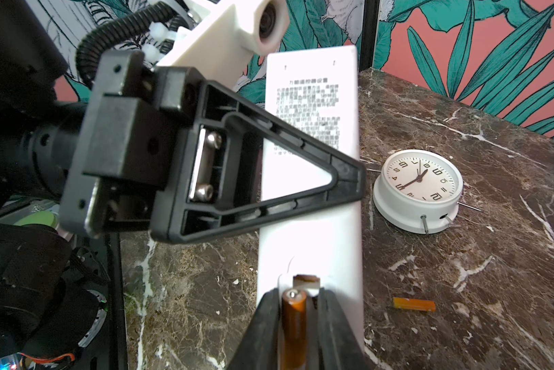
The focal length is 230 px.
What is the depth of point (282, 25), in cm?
14.6
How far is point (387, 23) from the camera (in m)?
0.63
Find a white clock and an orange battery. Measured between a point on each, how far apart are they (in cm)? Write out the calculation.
White clock: at (418, 184), depth ≈ 31.9 cm
Orange battery: at (405, 303), depth ≈ 25.4 cm
Gap across the image ≈ 13.0 cm
Depth gap = 31.9 - 25.4 = 6.5 cm
Total distance = sqrt(gap across the image^2 + depth gap^2) = sqrt(13.0^2 + 6.5^2) = 14.5 cm
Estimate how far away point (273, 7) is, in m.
0.13
